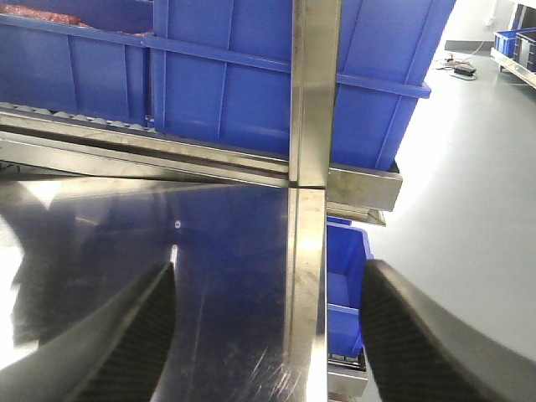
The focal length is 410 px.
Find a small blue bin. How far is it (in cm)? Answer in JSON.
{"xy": [348, 251], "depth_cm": 137.4}
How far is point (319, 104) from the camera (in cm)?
61.0
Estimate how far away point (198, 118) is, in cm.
74.9
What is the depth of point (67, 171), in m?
0.713
